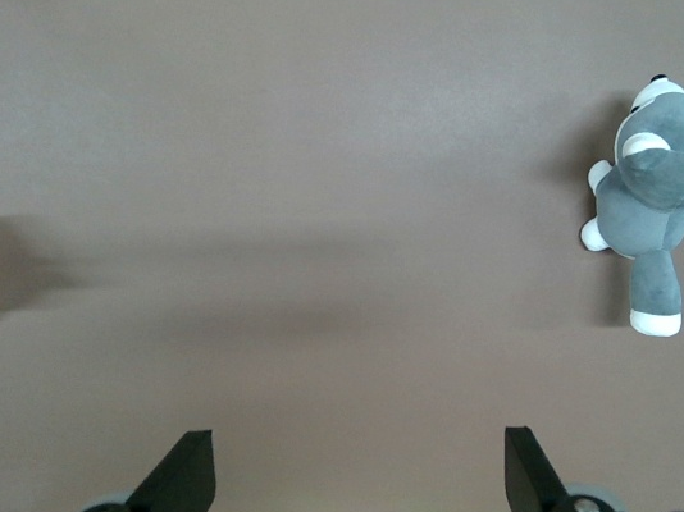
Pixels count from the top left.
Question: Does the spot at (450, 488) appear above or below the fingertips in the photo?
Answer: Below

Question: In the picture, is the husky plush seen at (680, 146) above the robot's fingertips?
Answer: Yes

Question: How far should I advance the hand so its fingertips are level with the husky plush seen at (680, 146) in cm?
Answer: Roughly 31.0 cm

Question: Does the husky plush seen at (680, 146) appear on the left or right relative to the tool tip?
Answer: Right

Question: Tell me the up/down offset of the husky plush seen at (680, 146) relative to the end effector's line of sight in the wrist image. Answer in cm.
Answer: 12.8 cm up

